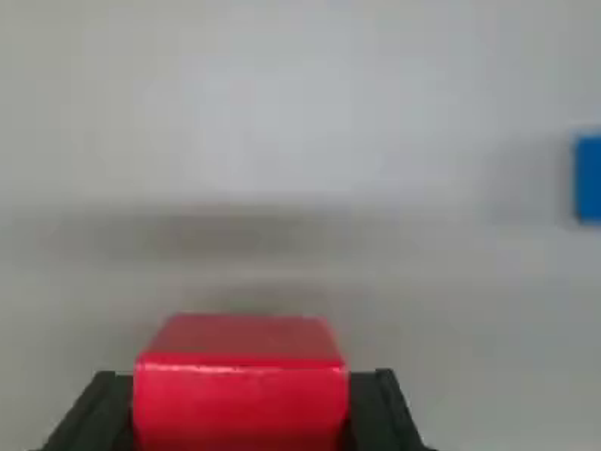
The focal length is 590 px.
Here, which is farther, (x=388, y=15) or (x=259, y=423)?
(x=388, y=15)

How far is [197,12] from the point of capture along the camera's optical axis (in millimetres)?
307

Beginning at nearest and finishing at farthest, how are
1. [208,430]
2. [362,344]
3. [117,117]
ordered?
1. [208,430]
2. [117,117]
3. [362,344]

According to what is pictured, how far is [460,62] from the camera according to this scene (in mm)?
319

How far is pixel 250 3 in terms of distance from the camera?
308 millimetres

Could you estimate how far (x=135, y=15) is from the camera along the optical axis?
12.02 inches

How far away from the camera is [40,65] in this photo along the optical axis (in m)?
0.30

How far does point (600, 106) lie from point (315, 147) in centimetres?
16.1

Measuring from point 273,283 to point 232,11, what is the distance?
0.15 meters

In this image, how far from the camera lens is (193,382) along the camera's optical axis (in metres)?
0.12

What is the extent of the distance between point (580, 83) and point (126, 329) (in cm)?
28.6

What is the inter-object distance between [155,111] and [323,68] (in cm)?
9.3

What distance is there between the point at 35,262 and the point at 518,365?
0.28 metres

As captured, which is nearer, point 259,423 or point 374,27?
point 259,423

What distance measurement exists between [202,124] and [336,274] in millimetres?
110

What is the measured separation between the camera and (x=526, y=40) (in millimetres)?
320

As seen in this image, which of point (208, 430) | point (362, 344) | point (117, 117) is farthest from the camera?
point (362, 344)

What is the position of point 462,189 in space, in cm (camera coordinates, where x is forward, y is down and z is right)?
(32.7, -2.0, 9.0)

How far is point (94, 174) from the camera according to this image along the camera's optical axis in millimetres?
313

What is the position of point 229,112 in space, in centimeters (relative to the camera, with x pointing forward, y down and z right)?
(31.4, -6.1, -3.9)

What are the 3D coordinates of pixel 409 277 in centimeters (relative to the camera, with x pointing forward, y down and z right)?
(33.0, 2.9, 6.1)

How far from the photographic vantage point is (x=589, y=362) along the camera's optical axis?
342 mm

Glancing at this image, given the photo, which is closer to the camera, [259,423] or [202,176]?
[259,423]
